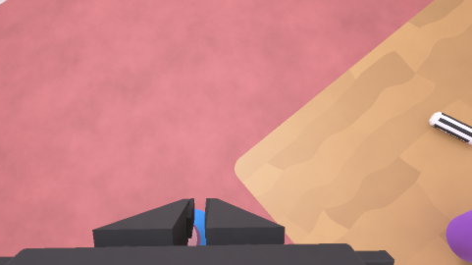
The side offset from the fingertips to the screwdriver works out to 10 inches to the right.
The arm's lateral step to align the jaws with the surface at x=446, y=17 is 12 inches to the right.
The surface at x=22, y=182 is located 13 inches from the end effector's fingertips.
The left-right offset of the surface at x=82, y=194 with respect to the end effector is 6 inches to the left.
